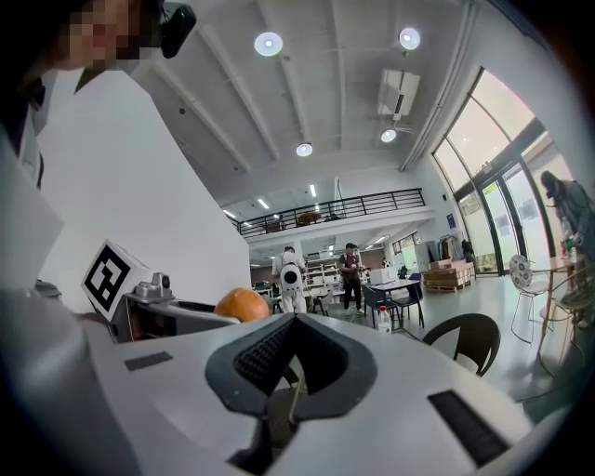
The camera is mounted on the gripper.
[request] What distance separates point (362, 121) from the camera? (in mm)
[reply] 3715
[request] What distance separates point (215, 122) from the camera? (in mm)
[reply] 3429
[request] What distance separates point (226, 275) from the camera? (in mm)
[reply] 2302
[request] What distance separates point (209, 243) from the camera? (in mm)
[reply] 2019
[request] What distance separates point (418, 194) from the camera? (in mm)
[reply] 4317
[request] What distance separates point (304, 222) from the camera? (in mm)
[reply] 5332
